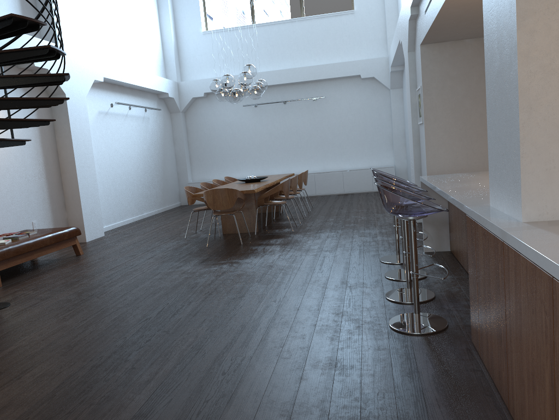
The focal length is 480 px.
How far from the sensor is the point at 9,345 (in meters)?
3.71

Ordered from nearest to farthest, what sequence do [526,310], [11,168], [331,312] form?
[526,310], [331,312], [11,168]

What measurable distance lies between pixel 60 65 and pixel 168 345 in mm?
3391

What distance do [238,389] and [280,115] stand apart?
11.0 metres

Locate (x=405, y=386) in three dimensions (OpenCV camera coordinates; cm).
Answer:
(66, 93, 256)

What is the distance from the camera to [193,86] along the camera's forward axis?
13066mm

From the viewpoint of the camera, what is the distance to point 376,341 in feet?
10.4

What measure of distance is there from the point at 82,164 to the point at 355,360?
7.01 m

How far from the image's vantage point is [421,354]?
2925mm

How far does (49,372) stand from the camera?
10.3 ft

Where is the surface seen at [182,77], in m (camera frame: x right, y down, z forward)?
(-2.68, -3.65, 13.40)

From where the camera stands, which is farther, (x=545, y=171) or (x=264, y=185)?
(x=264, y=185)

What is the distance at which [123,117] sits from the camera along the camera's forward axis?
10659mm

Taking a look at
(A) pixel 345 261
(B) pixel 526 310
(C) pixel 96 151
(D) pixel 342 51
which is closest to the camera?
(B) pixel 526 310

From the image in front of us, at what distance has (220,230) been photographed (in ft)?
27.6

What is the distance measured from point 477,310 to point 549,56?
1.42 m

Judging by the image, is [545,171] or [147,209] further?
[147,209]

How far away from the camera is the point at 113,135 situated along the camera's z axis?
10.2 m

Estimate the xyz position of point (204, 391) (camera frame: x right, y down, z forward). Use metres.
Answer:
(-0.42, 1.01, 2.71)

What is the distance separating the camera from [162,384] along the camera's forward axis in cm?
283

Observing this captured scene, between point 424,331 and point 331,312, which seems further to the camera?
point 331,312

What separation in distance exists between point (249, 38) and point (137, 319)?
10.5 metres

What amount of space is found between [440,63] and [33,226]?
6.50m
